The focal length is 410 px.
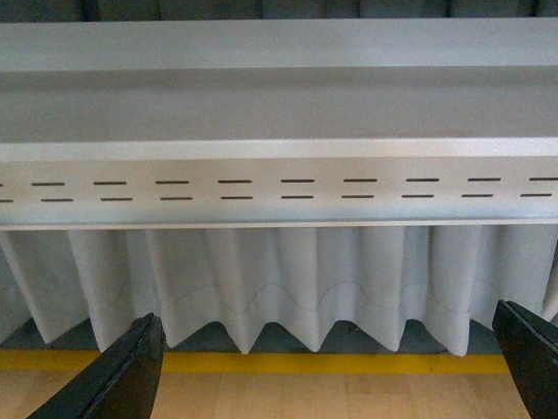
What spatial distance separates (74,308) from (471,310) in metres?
0.726

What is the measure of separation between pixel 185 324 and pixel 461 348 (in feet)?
1.606

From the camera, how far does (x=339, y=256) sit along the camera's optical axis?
753 millimetres

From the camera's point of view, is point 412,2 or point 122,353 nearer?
point 122,353

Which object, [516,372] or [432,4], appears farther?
[432,4]

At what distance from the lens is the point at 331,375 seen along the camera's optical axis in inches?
29.58

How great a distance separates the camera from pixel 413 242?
2.399 feet

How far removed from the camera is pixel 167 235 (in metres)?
0.691

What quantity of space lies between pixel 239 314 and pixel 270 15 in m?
0.488

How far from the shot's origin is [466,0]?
536 millimetres

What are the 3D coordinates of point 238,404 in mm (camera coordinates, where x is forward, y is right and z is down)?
(710, -71, 343)

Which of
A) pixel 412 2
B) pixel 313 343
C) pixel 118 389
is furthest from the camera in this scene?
pixel 313 343

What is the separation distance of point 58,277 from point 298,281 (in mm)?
451

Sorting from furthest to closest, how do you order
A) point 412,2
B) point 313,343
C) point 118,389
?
point 313,343, point 412,2, point 118,389

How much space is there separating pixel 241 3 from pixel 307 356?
0.607 metres

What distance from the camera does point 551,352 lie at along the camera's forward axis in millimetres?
78

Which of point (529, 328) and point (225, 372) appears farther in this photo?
point (225, 372)

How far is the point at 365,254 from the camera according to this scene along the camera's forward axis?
2.376 ft

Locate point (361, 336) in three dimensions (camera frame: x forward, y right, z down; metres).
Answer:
(0.766, 0.156, 0.241)

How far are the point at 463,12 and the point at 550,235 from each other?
36.5 centimetres

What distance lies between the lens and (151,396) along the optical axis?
8.9 cm

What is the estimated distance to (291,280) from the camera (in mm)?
732

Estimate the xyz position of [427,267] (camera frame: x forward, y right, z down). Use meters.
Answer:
(0.756, 0.275, 0.108)
